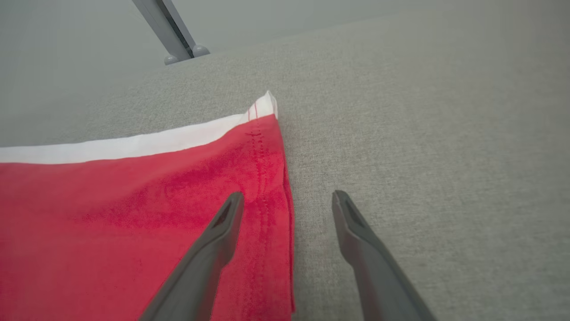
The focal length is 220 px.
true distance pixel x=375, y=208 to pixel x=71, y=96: 377 millimeters
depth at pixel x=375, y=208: 114 millimeters
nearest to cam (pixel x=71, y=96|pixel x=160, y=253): Pixel x=160, y=253
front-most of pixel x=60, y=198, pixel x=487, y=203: Pixel x=487, y=203
